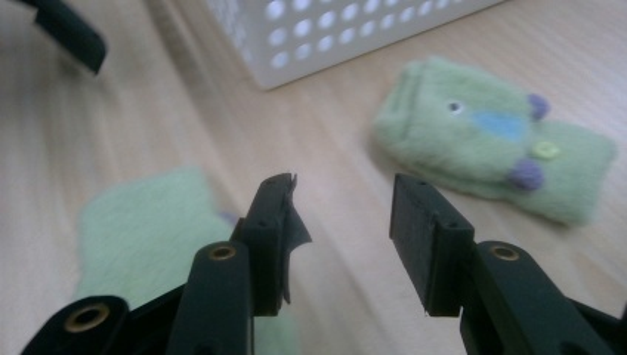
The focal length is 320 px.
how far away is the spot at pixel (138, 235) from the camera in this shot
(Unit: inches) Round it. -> 6 in.
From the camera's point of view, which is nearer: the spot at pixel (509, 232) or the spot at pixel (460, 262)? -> The spot at pixel (460, 262).
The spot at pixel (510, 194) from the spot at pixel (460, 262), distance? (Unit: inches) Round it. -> 4 in.
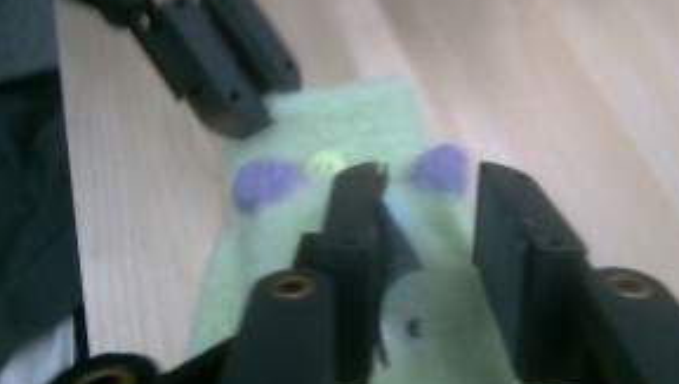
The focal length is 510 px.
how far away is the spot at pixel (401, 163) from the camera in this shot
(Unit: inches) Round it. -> 4 in.
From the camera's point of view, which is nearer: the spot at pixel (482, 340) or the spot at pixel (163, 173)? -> The spot at pixel (482, 340).
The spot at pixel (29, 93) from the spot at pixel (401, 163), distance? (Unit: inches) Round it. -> 14 in.
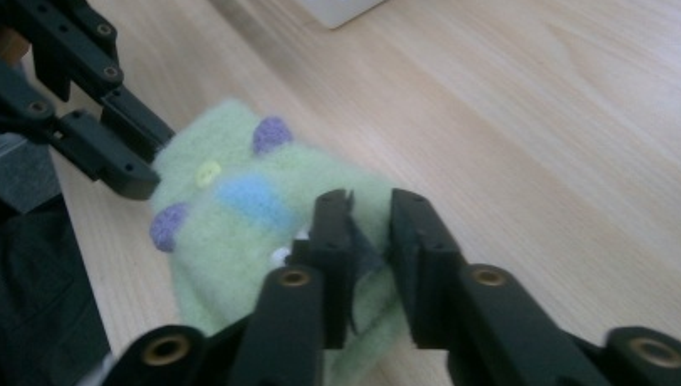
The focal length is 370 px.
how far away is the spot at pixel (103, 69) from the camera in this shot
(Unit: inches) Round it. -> 6 in.
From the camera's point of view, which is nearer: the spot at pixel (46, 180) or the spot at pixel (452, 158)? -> The spot at pixel (452, 158).
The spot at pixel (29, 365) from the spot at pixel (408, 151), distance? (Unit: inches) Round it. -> 10 in.
